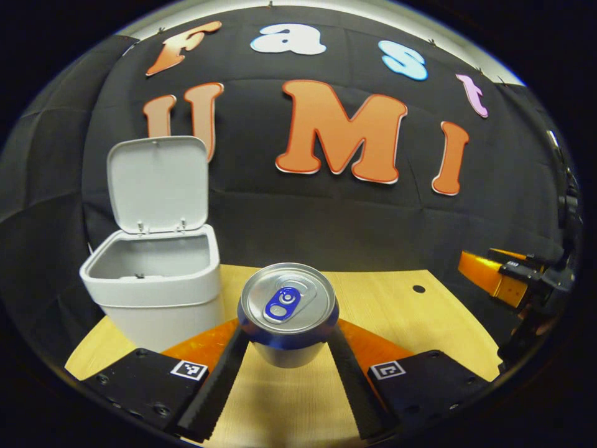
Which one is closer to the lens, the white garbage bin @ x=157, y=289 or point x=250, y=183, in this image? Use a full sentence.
In the depth comparison of the white garbage bin @ x=157, y=289 and point x=250, y=183, the closer one is the white garbage bin @ x=157, y=289.
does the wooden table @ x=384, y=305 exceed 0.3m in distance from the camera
yes
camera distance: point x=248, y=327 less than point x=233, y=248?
yes
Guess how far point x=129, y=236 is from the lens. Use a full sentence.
Point x=129, y=236 lies at roughly 0.314m from the camera.
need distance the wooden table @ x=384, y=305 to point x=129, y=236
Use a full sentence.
The real-world distance between the wooden table @ x=384, y=305 and point x=129, y=236 is approximately 0.744m.
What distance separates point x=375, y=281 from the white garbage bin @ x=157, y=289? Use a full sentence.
The straight-line distance between point x=375, y=281 and the white garbage bin @ x=157, y=289 is 0.708m.
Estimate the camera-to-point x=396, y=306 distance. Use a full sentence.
The camera sees point x=396, y=306 at a depth of 0.555m.
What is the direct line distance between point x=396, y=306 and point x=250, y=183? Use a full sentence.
As the crow flies, point x=396, y=306 to point x=250, y=183 is 0.652m.
